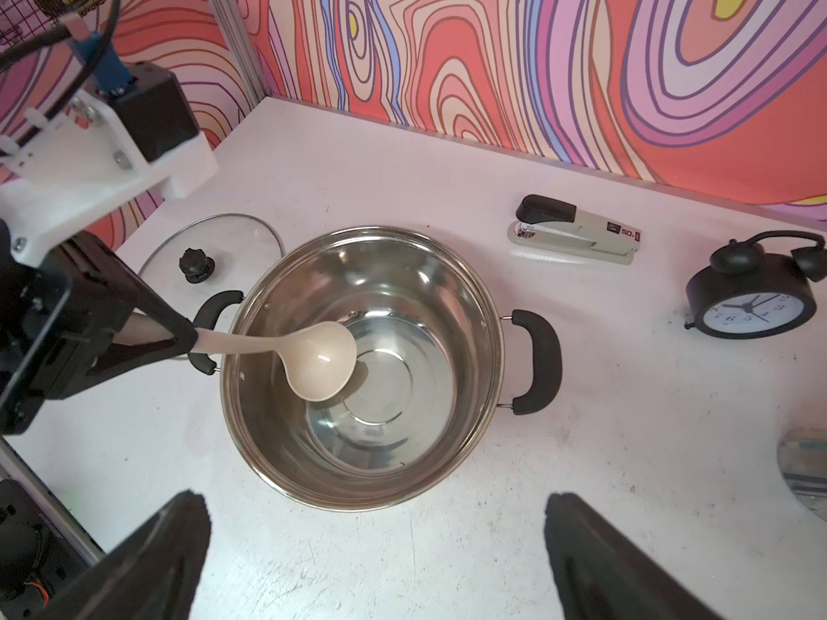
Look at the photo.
Query: 10 centimeters: is the stapler wider than that?
Result: no
Query: Which one is more distant from the lens: the black alarm clock or the stapler?
Result: the stapler
Query: What distance is there between the stapler at (554, 228) and the black alarm clock at (750, 297)? In centimeters, please.
Result: about 19.5 centimeters
